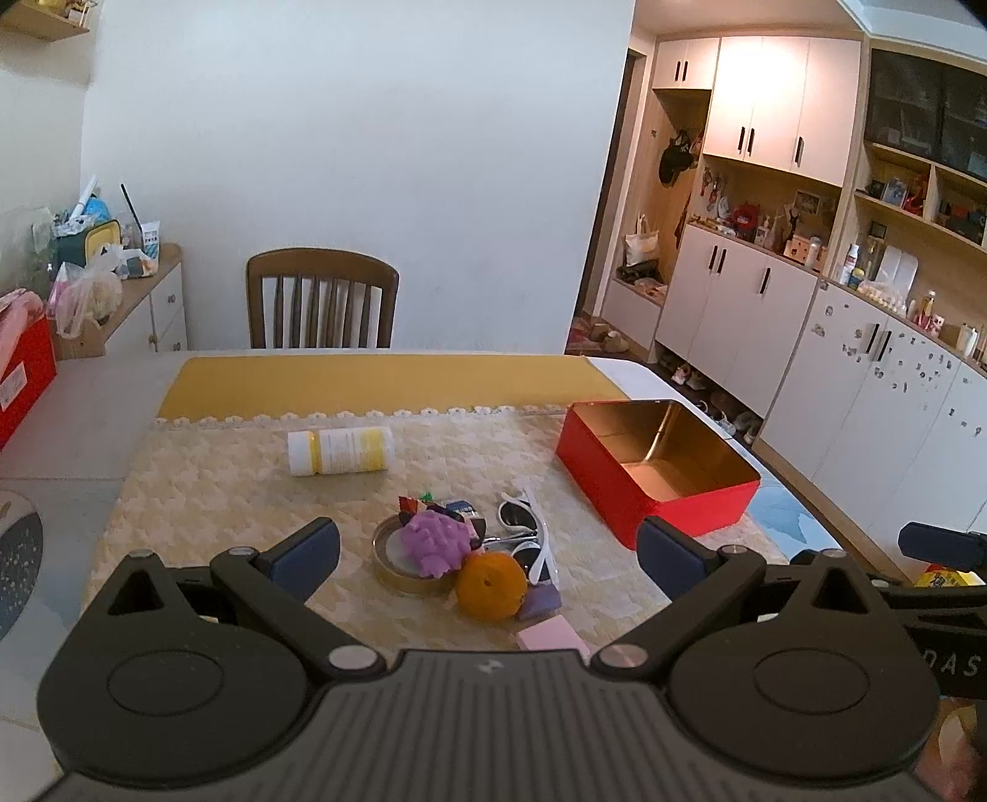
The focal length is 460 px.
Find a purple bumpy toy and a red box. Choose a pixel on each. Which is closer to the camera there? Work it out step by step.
Purple bumpy toy: at (437, 541), depth ≈ 32.5 cm
Red box: at (639, 461), depth ≈ 60.2 cm
Comparison: 32.5 < 60.2
Closer: purple bumpy toy
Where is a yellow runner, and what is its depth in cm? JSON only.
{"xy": [272, 385], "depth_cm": 57.4}
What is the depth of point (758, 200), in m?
2.240
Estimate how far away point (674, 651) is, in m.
0.060
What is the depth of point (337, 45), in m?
0.892
